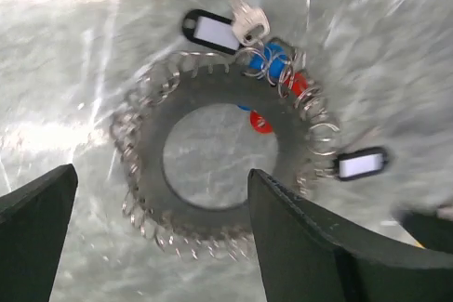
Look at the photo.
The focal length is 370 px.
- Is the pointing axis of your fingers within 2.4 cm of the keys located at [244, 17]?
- no
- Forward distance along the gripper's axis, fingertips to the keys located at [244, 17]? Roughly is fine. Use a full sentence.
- Measured along the approach axis, the fingertips are short of the keys located at [244, 17] by 0.13 m.
